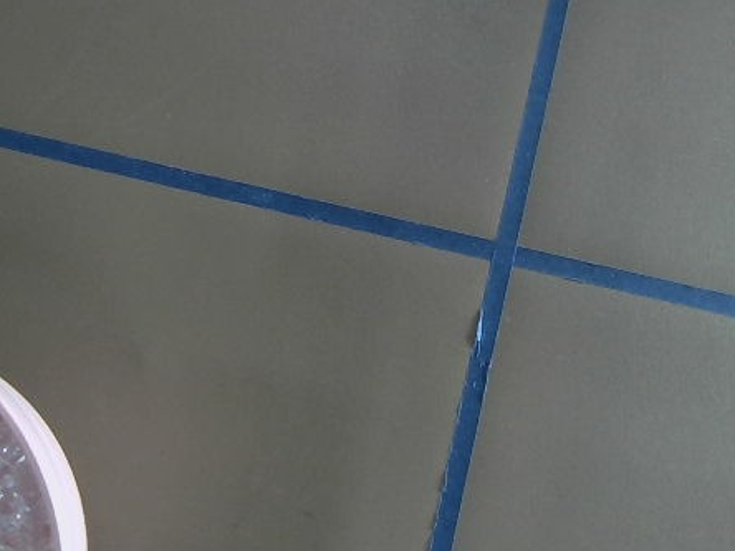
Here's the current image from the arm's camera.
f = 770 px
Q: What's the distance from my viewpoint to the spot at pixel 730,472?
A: I'd estimate 35.9 centimeters.
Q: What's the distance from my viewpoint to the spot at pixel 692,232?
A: I'd estimate 37.1 centimeters.
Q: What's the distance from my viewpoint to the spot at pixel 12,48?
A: I'd estimate 38.5 centimeters.
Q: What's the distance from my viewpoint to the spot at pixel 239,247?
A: I'd estimate 37.3 centimeters.
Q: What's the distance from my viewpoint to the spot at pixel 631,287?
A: I'd estimate 36.8 centimeters.
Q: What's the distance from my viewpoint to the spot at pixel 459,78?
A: I'd estimate 38.0 centimeters.
